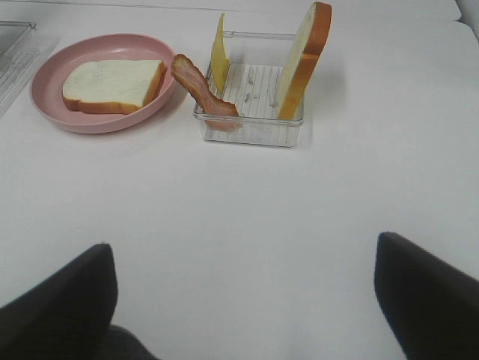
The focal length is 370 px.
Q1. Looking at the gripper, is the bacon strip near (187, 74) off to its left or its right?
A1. Measured against the claw, the bacon strip near (187, 74) lies left.

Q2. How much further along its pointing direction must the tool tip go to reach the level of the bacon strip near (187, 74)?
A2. Projected onto the approach axis, the distance from the fingertips to the bacon strip near (187, 74) comes to 0.349 m.

